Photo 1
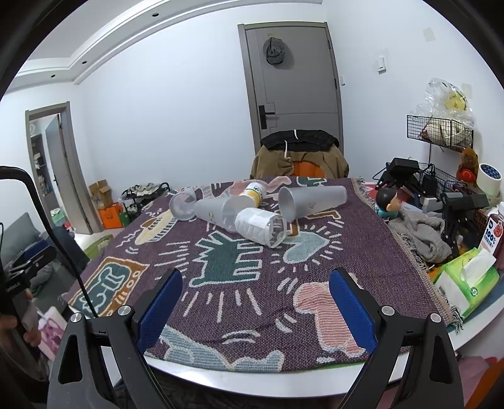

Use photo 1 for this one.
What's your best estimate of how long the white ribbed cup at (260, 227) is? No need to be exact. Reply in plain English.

Estimated 11 centimetres.

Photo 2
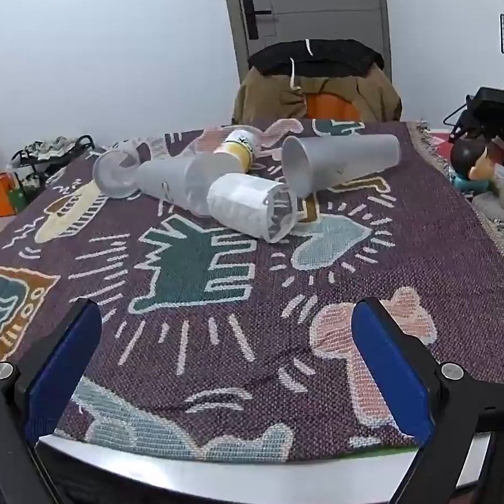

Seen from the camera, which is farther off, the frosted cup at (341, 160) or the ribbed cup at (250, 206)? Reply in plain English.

The frosted cup is the more distant one.

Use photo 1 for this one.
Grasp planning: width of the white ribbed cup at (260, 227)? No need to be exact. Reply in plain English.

About 7 centimetres across.

